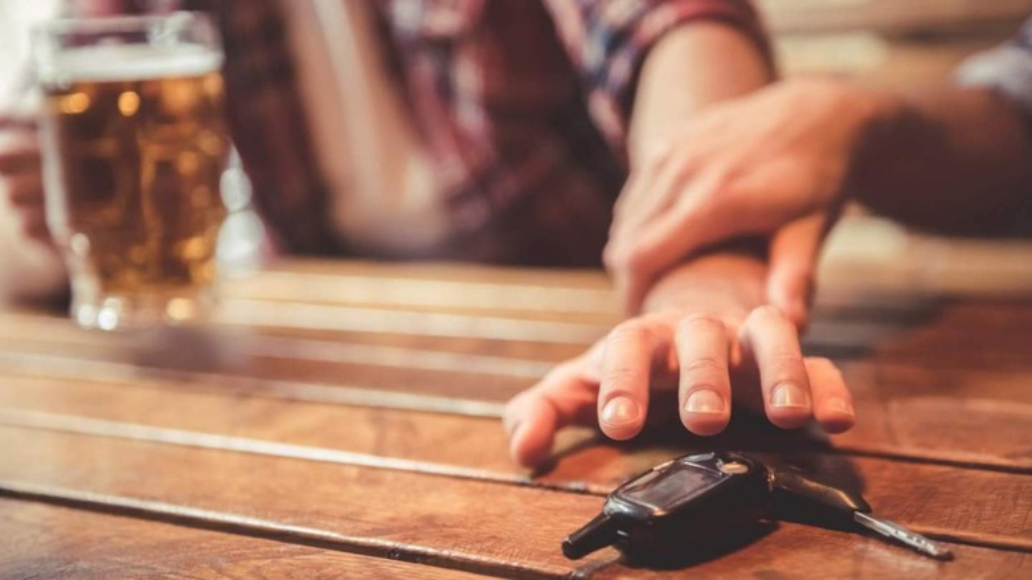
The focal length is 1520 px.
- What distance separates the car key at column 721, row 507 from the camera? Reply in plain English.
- The distance between the lens and the car key at column 721, row 507 is 0.513 meters.
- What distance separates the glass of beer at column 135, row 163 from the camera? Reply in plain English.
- The distance between the lens and the glass of beer at column 135, row 163 is 0.761 meters.
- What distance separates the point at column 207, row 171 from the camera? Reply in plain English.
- The distance between the lens and the point at column 207, row 171 is 0.795 meters.
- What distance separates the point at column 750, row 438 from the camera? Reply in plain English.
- The distance between the lens and the point at column 750, row 438 is 0.600 meters.
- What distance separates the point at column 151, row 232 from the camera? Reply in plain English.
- The distance between the lens and the point at column 151, row 232 is 0.778 meters.
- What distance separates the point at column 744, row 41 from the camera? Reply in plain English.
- The distance between the lens and the point at column 744, row 41 is 0.825 meters.
